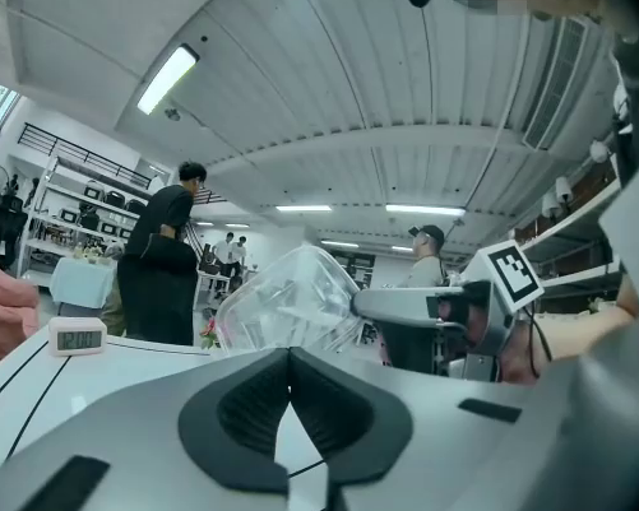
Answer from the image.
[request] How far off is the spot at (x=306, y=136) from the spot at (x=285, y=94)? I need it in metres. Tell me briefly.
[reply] Estimated: 0.69 m.
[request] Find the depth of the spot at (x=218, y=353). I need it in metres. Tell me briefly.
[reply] Its depth is about 0.43 m.
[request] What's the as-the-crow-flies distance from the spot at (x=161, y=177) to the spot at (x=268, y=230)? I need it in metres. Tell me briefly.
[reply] ~2.74 m
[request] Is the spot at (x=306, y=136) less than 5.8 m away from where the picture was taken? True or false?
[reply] true
